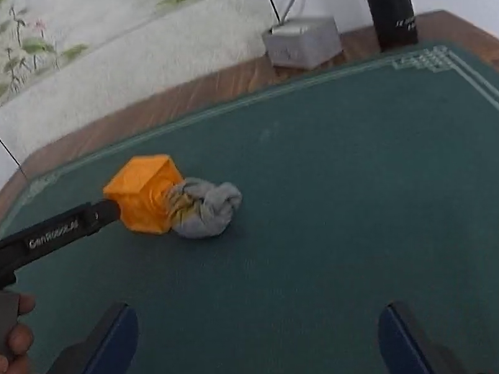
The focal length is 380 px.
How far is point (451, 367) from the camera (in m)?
0.077
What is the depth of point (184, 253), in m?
0.311
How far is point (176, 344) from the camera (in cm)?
24.1
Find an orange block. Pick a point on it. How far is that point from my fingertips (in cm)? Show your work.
Where the fingertips would meet: pixel (259, 311), depth ≈ 12.9 cm
Orange block: pixel (141, 184), depth ≈ 32.0 cm
Forward = object depth − fingertip depth = 32.0 − 12.9 = 19.1 cm
Right of the fingertips ≈ -10.0 cm
Down from the fingertips ≈ -5.5 cm
Total distance = √(forward² + right² + down²) = √(19.1² + (-10.0)² + (-5.5)²) = 22.2 cm
